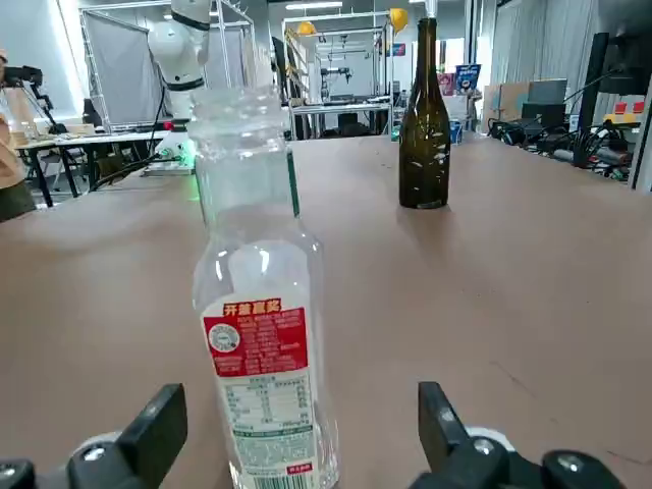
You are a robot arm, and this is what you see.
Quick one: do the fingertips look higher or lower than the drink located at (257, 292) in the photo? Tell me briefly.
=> In the photo, the fingertips appear lower than the drink located at (257, 292).
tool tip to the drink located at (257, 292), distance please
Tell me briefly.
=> roughly 4.1 cm
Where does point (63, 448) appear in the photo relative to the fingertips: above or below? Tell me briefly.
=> In the photo, point (63, 448) is below the fingertips.
